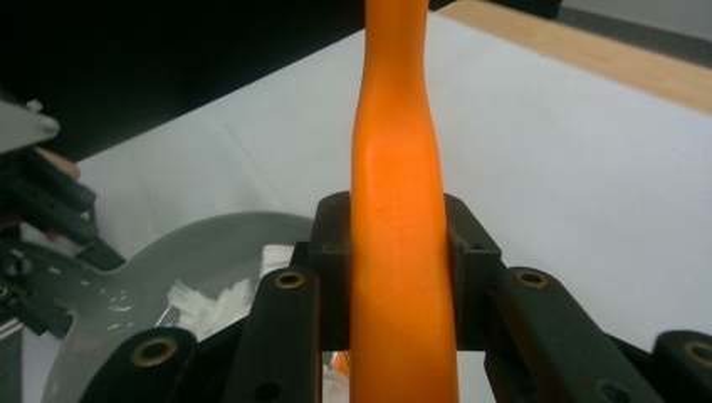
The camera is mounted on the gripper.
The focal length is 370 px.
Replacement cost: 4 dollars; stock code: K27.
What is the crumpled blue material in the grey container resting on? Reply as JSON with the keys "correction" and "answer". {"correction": "The crumpled material is white, not blue.", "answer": "It is resting in the grey container."}
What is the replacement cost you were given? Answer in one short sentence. The replacement cost is 4 dollars.
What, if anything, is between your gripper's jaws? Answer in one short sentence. My gripper is holding a smooth orange handle.
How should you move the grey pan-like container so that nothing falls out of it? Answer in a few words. Keep it level, move slowly
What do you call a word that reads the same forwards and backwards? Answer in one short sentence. It is called a palindrome.
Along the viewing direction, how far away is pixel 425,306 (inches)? 3.1 in
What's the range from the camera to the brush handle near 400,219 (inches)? 3.4 in
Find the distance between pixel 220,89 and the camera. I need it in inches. 17.1 in
